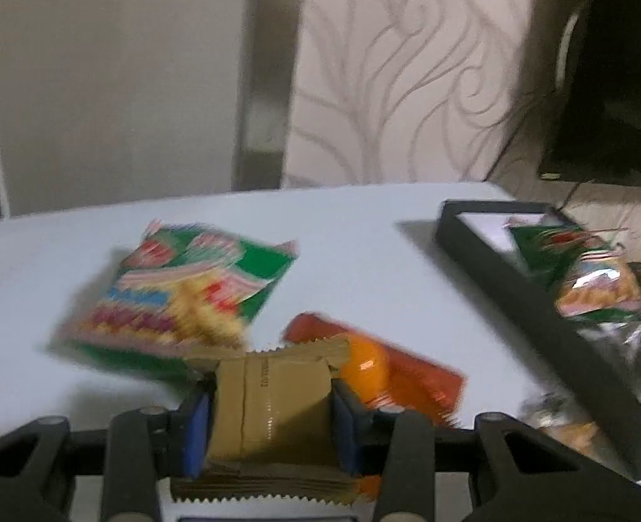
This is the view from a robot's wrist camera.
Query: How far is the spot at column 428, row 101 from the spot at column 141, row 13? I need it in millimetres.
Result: It's about 417 mm.
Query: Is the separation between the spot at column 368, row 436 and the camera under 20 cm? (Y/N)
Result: Y
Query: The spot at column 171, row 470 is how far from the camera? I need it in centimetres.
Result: It's roughly 9.2 cm from the lens.
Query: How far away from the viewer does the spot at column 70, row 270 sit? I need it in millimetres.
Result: That's 321 mm.
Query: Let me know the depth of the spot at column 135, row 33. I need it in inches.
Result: The depth is 15.7 in.
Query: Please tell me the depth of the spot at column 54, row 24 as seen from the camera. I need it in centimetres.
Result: Its depth is about 35.6 cm.
